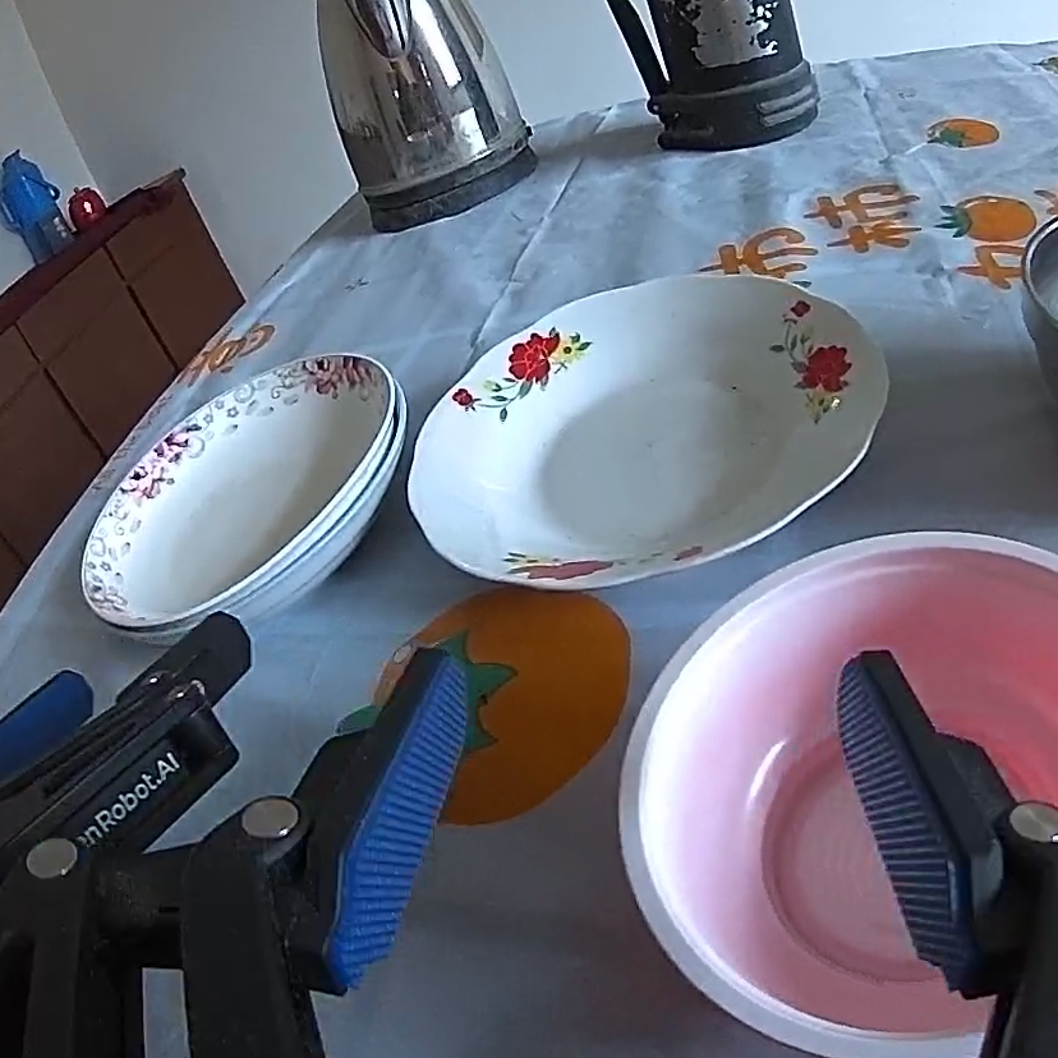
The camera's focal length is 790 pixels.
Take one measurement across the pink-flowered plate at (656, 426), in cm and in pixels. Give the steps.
True size: about 17.7 cm
Edge pixels: (409, 491), (885, 365)
Apparent size = sqrt((885 - 409)^2 + (491 - 365)^2) = 492 px
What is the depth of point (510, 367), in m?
0.337
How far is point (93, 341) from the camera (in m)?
1.772
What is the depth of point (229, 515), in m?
0.345
